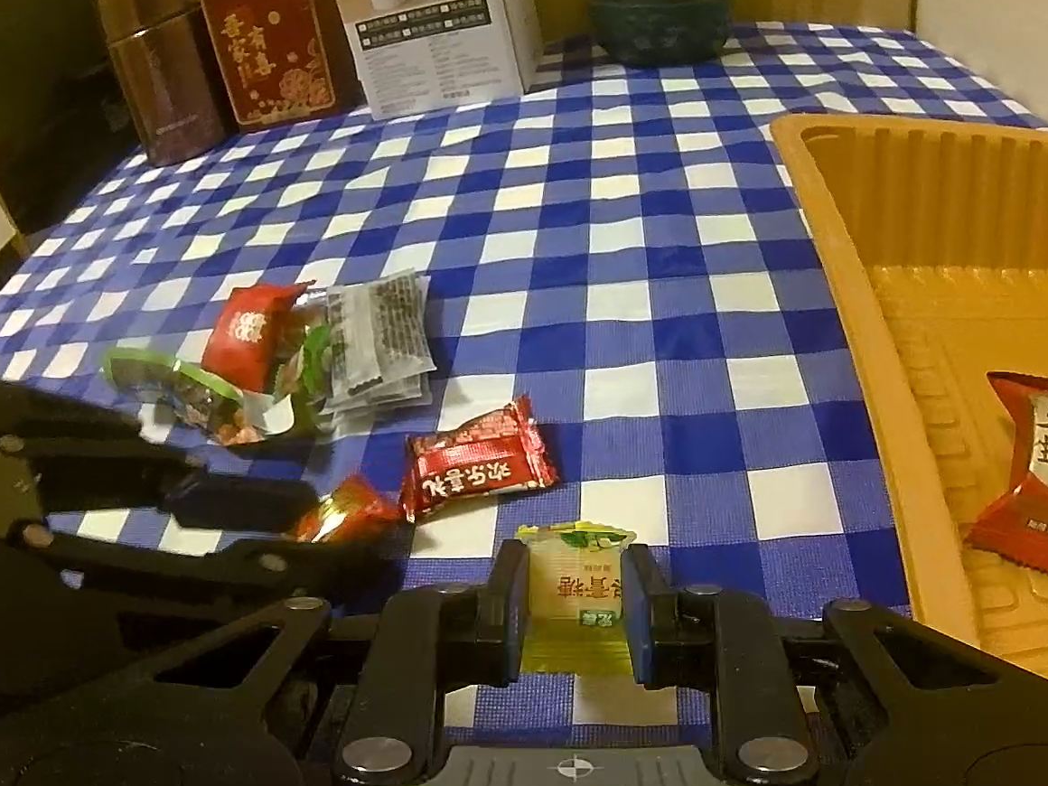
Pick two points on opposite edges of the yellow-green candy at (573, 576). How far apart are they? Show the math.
True size ≈ 3.3 cm
Edges: (573, 522), (573, 674)
Size in the image = 674 - 522 = 152 px
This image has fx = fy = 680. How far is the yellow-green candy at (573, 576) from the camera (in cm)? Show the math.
Distance from the camera = focal length · true size / size in the image = 680 · 3.3 / 152 = 14.8 cm
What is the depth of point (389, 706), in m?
0.064
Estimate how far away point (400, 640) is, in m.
0.077
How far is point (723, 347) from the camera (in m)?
0.266
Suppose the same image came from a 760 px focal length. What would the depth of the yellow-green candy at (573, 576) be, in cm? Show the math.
Distance from the camera = focal length · true size / size in the image = 760 · 3.3 / 152 = 16.5 cm
